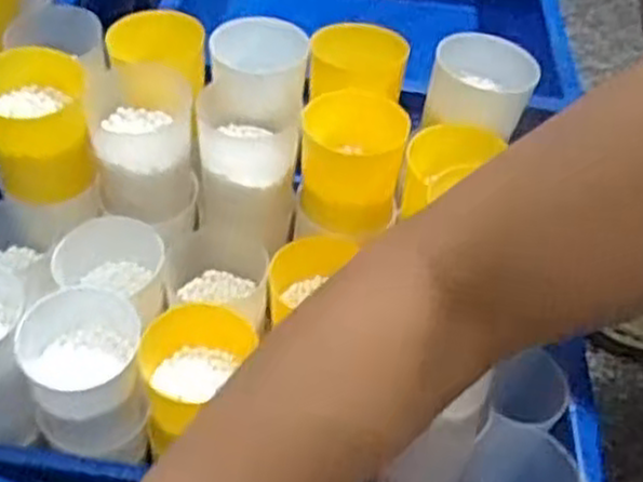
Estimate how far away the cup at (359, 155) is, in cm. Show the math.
Edges: (357, 88), (357, 240)
True size ≈ 9.5 cm
Apparent size = 240 - 88 = 152 px
Focal length ≈ 830 px
Depth = focal length × true size / apparent size = 830 × 9.5 / 152 = 51.9 cm
